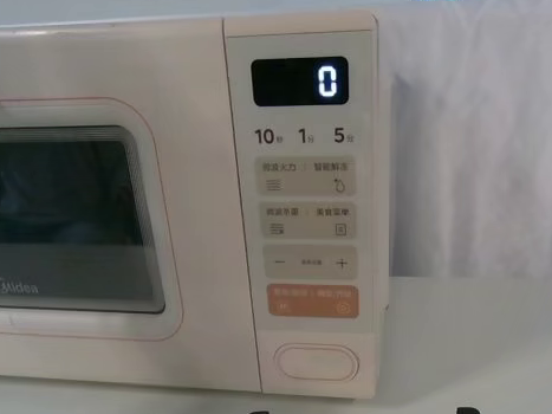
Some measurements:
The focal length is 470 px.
- length (the pill-shaped button at (316,363)): 57mm
- camera depth of the pill-shaped button at (316,363): 315mm
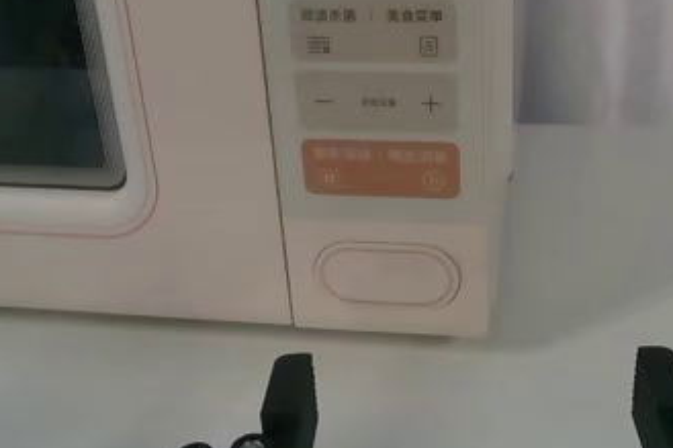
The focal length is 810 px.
- length (the orange key at (379,170)): 58mm
- camera depth of the orange key at (379,170): 297mm
